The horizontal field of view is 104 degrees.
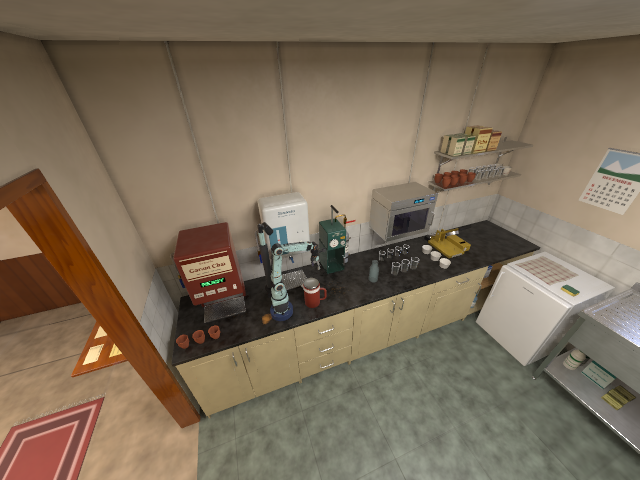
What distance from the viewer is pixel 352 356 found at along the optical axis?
7.733 ft

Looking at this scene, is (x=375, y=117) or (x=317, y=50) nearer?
(x=317, y=50)

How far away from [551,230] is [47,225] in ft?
11.908

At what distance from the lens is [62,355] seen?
2.619m

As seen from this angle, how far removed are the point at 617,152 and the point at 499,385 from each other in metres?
2.106

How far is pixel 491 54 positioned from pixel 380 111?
3.326 feet

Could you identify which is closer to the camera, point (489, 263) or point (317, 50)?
point (317, 50)

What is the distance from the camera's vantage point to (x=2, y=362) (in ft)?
8.439

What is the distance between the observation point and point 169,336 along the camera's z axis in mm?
1859

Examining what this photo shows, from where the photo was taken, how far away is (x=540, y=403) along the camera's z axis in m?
2.120

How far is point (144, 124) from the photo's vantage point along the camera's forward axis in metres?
1.435

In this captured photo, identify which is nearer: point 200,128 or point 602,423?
point 200,128

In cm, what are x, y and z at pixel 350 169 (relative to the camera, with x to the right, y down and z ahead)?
(24.9, -57.6, 204.2)

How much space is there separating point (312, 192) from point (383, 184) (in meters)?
0.669

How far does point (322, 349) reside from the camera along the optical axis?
2.124 meters

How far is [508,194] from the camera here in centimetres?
273.2

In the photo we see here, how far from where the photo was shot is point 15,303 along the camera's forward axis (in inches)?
117.04

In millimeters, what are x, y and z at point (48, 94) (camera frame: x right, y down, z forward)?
(-1215, -651, 1119)

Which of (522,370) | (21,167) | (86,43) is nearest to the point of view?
(21,167)

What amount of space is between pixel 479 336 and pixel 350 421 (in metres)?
1.643

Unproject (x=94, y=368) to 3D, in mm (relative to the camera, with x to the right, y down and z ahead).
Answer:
(-1375, 784, 1526)

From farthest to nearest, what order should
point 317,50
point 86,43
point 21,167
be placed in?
point 317,50 > point 86,43 > point 21,167

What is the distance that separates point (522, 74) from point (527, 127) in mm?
510
